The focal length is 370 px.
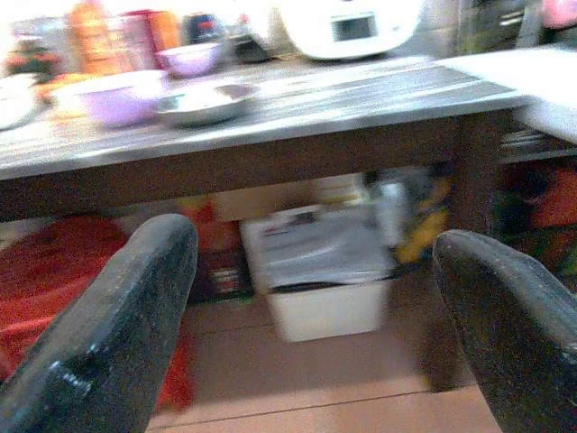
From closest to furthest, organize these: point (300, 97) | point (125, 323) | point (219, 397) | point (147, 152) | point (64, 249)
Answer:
point (125, 323) → point (147, 152) → point (300, 97) → point (64, 249) → point (219, 397)

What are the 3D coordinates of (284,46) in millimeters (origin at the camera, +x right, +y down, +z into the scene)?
(-24, -476, 1026)

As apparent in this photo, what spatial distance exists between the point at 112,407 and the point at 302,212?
0.99 meters

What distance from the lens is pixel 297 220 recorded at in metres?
1.05

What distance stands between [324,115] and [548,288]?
447 millimetres

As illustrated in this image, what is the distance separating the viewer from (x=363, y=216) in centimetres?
107.4

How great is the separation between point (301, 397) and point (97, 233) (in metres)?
0.63

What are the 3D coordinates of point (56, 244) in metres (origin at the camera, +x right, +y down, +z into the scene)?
(-0.533, 0.064, 0.819)

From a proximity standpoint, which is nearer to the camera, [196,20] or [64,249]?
[64,249]

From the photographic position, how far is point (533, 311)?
2.55 inches

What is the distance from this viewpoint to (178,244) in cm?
8.6

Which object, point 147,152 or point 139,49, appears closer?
point 147,152

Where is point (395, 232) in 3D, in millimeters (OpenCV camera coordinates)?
(292, 47, 1047)

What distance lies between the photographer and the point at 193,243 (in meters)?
0.10

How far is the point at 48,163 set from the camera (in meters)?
0.47

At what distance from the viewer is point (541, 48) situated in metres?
0.75

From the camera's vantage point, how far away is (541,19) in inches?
29.46

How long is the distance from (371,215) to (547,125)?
0.62 m

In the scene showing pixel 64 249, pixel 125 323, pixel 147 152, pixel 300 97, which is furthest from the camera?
pixel 64 249

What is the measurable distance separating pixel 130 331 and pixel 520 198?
1.12 meters

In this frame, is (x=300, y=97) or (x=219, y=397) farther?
(x=219, y=397)

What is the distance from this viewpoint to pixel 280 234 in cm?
104.1
